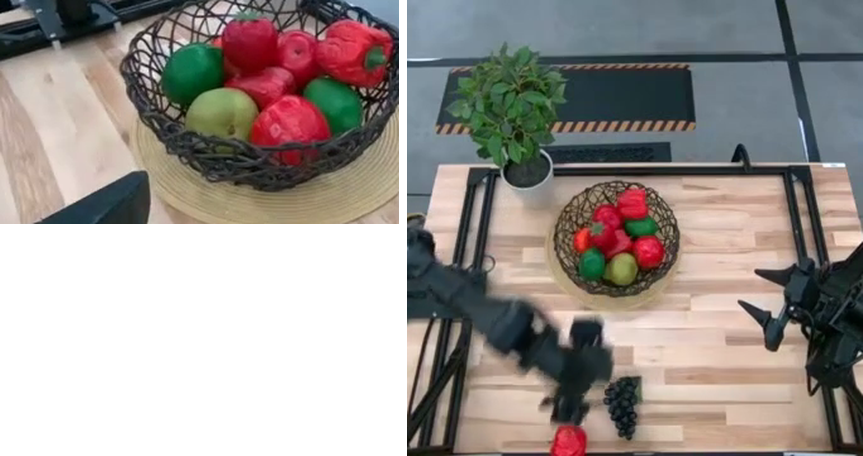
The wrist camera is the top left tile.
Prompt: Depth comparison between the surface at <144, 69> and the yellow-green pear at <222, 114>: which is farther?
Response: The surface at <144, 69>

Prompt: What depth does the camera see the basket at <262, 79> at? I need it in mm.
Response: Roughly 460 mm

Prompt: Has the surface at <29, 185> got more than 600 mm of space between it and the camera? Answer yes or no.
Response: No

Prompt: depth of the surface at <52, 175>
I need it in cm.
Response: Roughly 48.8 cm

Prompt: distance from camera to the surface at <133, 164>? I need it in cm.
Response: Roughly 48.8 cm

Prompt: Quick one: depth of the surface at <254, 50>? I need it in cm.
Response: Roughly 46.0 cm

